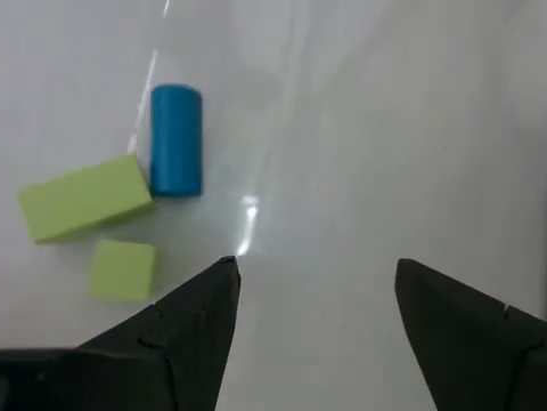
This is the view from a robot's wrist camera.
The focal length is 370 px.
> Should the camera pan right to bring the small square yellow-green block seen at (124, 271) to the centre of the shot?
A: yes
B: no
B: no
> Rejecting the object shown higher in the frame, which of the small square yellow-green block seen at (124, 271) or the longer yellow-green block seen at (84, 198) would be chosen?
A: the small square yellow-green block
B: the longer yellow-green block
A: the small square yellow-green block
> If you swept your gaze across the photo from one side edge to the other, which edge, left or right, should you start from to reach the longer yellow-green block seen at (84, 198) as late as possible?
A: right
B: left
A: right
